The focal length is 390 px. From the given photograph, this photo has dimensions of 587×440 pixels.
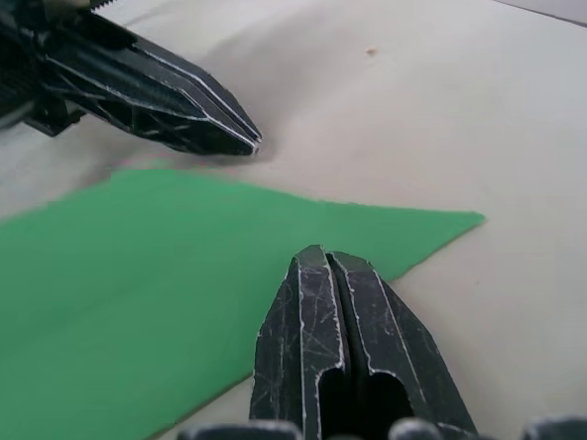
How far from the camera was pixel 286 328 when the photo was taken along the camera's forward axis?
0.067 metres

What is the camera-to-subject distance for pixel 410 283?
0.101 m

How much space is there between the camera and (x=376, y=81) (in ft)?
0.521

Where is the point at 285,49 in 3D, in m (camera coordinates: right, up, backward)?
(-0.004, 0.084, -0.188)

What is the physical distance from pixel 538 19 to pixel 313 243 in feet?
0.478

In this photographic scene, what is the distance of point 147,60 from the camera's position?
0.129m

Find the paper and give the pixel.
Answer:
(134, 276)

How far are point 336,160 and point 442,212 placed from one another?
1.60 inches

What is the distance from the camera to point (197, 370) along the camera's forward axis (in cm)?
9.1

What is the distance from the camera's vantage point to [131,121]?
0.429 feet

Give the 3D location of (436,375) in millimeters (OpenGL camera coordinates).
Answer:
(22, -24, -60)

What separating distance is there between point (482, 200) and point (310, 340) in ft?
0.253

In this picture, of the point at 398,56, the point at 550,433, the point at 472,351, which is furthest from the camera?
the point at 398,56

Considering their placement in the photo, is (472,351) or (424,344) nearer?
(424,344)

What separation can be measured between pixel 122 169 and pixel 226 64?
0.076m

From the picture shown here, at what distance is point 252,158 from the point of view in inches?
5.67

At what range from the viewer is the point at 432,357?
0.062m

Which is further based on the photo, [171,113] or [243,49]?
[243,49]
